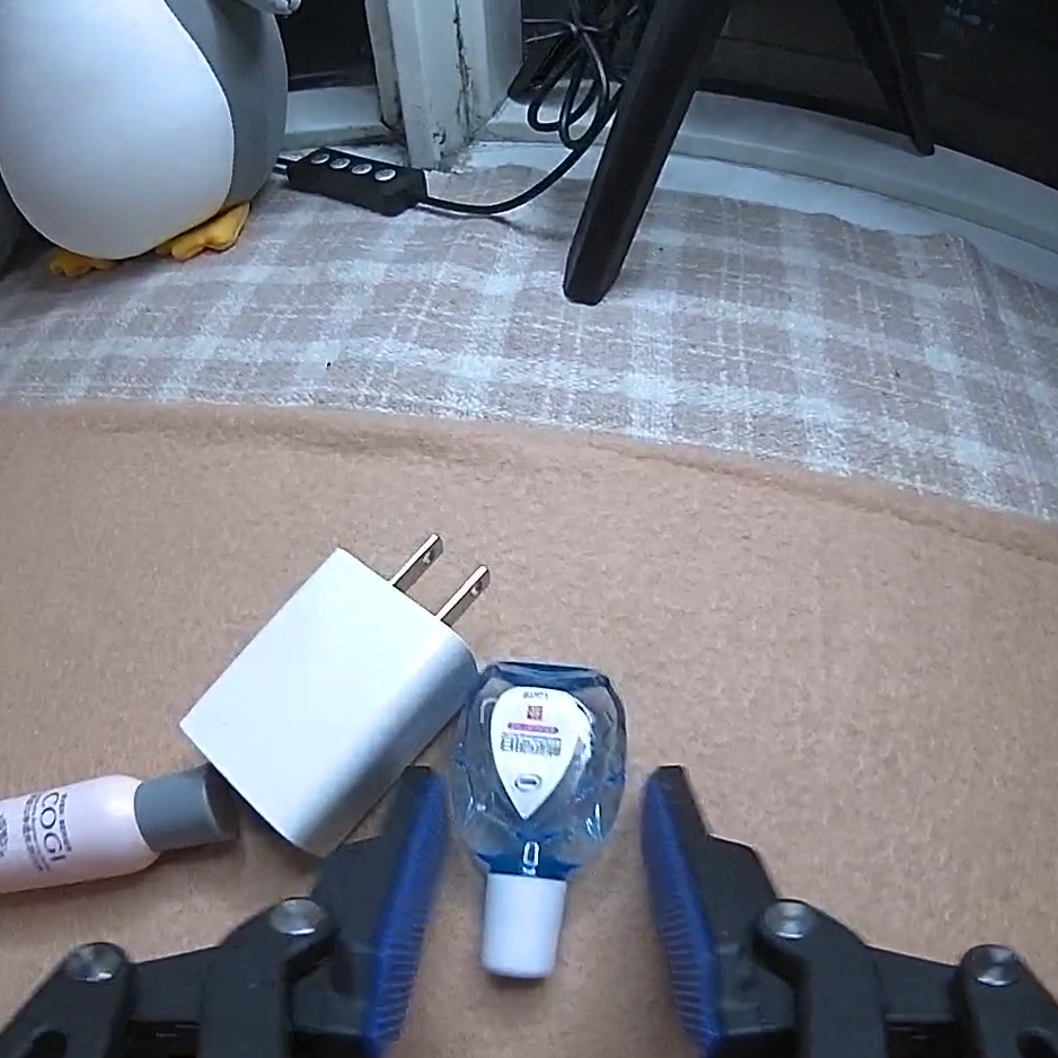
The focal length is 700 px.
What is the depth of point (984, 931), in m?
0.11
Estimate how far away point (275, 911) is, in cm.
7.6
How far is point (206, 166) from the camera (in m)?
0.20
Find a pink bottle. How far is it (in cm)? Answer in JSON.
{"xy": [115, 822], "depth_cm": 11.1}
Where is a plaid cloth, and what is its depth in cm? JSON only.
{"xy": [754, 329], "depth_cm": 19.7}
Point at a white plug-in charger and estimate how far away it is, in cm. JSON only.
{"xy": [353, 676], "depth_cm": 11.9}
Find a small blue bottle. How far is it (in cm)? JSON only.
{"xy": [540, 747], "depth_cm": 11.8}
